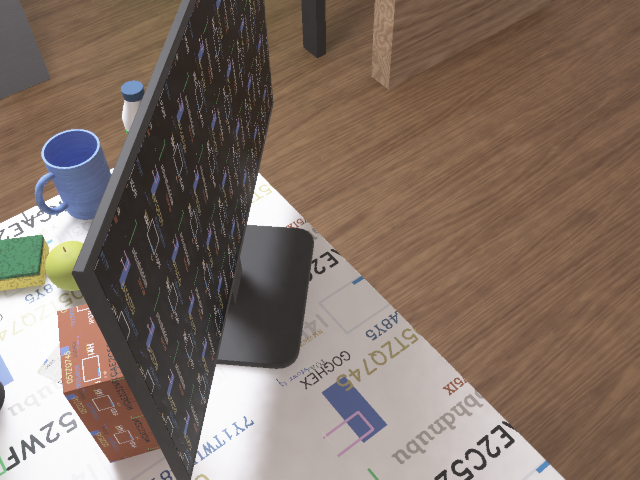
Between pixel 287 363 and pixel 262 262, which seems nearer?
pixel 287 363

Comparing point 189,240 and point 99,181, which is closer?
point 189,240

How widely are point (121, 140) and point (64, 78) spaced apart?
1.247 ft

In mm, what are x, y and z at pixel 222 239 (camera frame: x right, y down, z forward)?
(-105, -1, 743)

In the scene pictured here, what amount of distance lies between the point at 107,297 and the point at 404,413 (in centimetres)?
46.9

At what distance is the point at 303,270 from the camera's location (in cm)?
92.1

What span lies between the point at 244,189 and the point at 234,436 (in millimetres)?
294

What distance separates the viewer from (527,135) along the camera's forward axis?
2.008 meters

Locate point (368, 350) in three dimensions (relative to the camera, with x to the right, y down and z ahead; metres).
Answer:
(0.060, 0.137, 0.854)

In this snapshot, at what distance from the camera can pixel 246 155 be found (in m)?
0.845

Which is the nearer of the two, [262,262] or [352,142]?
[262,262]

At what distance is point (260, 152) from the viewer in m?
0.943

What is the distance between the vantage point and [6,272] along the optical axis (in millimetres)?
903

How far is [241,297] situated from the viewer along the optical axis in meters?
0.896

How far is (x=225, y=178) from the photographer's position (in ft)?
2.419

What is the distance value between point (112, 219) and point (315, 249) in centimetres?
54.2

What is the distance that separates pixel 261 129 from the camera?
0.939 meters

